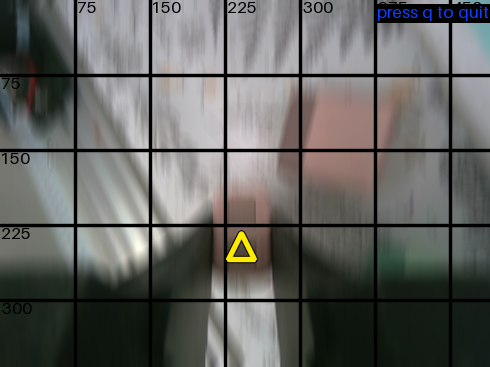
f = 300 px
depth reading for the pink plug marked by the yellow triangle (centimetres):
12.8
